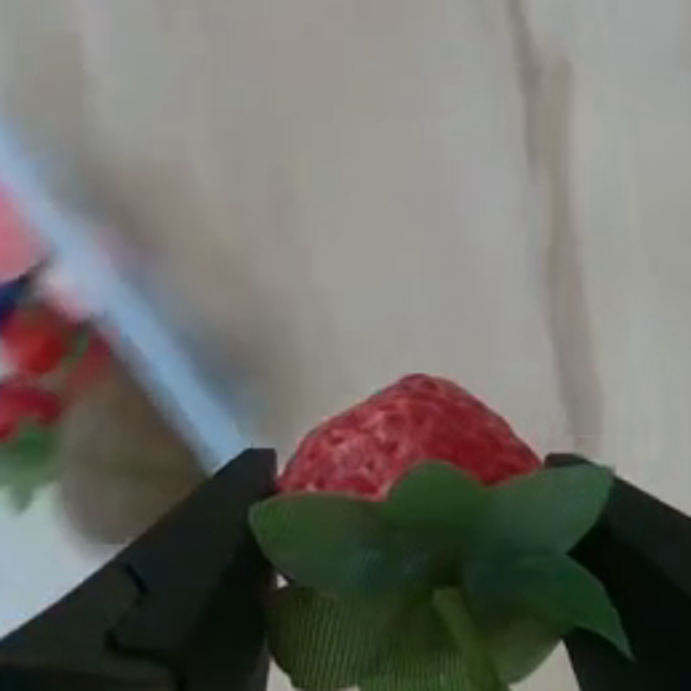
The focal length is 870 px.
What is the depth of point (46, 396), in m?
0.298
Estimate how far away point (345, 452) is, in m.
0.094
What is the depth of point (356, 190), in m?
0.254
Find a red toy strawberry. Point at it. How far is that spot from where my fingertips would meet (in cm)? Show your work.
Where the fingertips would meet: at (425, 500), depth ≈ 11.0 cm
Red toy strawberry: at (404, 428), depth ≈ 9.5 cm
Forward = object depth - fingertip depth = 9.5 - 11.0 = -1.5 cm
Right of the fingertips ≈ -0.4 cm
Down from the fingertips ≈ -1.0 cm
Total distance = √(forward² + right² + down²) = √((-1.5)² + (-0.4)² + (-1.0)²) = 1.8 cm
